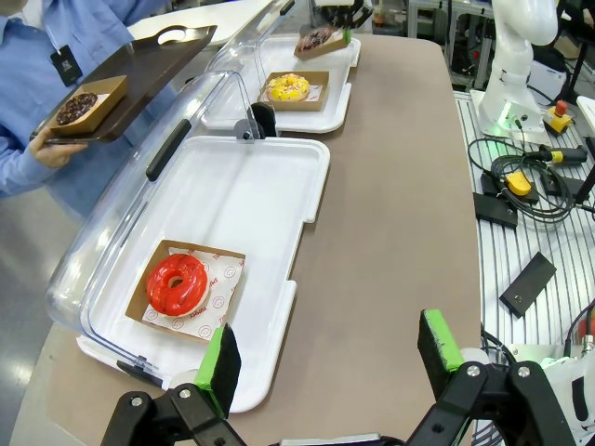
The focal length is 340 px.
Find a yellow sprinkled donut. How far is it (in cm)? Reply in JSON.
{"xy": [290, 87], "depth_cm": 69.6}
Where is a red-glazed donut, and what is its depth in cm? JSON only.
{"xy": [177, 285], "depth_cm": 44.2}
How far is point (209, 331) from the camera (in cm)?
41.8
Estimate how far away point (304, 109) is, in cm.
66.9
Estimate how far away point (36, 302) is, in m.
1.522
